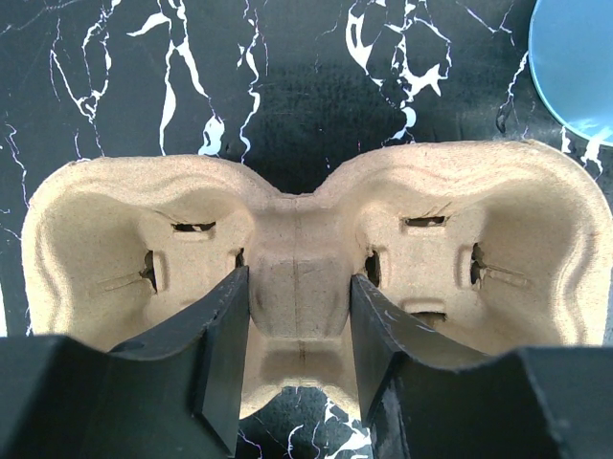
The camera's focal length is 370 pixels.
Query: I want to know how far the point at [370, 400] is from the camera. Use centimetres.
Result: Approximately 9cm.
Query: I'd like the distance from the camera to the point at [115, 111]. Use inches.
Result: 8in from the camera.
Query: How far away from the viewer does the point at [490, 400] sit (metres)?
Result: About 0.04m from the camera.
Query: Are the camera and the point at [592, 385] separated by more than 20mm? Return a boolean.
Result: True
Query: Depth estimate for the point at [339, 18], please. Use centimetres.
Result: The depth is 18cm.
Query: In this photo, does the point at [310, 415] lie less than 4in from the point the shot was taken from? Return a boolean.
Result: False
